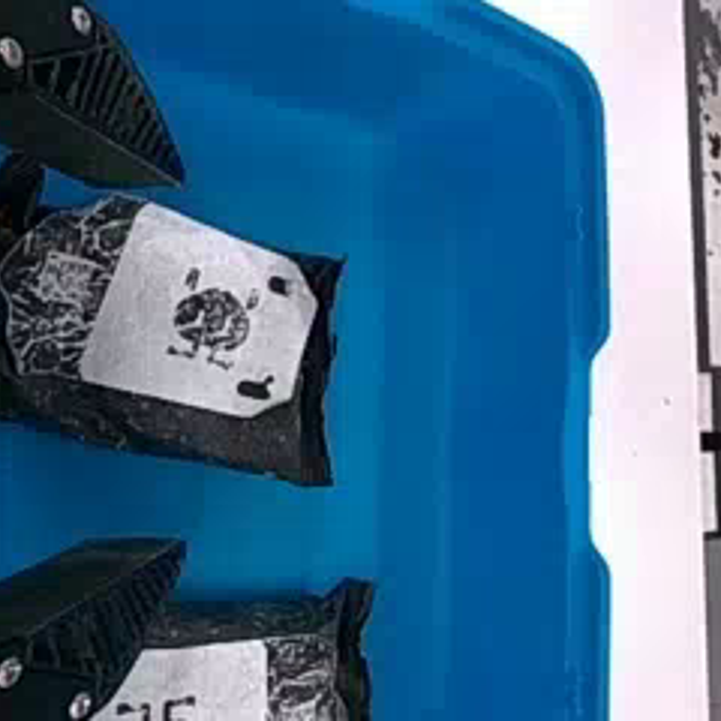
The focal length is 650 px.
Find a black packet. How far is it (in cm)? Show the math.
Position in the image: (130, 334)
Opposite edges: (124, 450), (152, 205)
Apparent span = sqrt((152 - 124)^2 + (450 - 205)^2) = 247 px
Physical span ≈ 7.7 cm
Depth = focal length * physical span / apparent span = 650 * 7.7 / 247 = 20.3 cm
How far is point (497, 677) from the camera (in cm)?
26.1
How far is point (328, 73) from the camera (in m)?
0.250
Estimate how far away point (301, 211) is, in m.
0.268
